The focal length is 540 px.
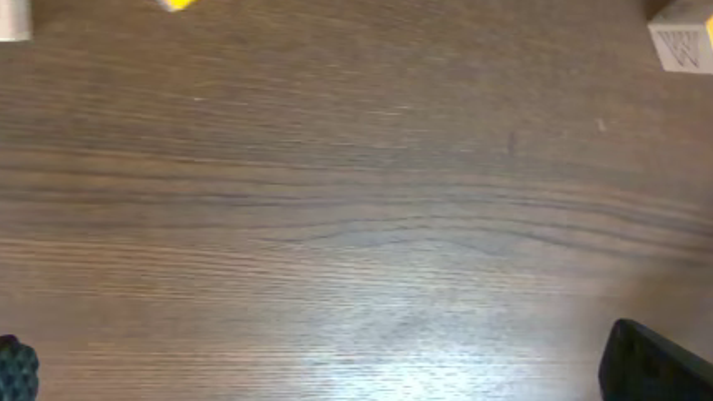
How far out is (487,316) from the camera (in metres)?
0.302

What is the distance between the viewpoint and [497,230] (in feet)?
0.942

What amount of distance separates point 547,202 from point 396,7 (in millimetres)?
134

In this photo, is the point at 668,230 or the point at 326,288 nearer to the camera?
the point at 326,288

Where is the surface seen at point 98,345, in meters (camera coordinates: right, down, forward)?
(-0.109, 0.062, 0.222)

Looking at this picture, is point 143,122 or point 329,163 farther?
point 329,163

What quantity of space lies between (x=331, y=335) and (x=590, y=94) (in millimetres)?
179

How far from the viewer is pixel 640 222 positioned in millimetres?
327

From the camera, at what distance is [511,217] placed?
0.945 feet

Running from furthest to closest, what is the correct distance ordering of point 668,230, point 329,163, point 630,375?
point 668,230 → point 329,163 → point 630,375

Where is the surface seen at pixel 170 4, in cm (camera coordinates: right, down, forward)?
(-6.1, -6.4, 16.8)

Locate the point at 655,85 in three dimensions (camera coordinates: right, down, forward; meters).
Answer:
(0.159, -0.062, 0.301)

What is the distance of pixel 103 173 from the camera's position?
0.664 feet

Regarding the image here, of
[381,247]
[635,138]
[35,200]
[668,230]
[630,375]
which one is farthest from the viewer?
[668,230]

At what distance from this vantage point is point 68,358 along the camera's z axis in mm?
218

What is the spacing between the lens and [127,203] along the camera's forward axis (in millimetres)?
209

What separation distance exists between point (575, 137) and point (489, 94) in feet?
0.198

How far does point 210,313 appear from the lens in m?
0.238

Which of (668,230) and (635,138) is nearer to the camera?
(635,138)

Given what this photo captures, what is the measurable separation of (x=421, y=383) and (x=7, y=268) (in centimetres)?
20.9

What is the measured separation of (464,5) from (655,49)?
119 millimetres

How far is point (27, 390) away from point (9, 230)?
0.441 feet

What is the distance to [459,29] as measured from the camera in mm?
246
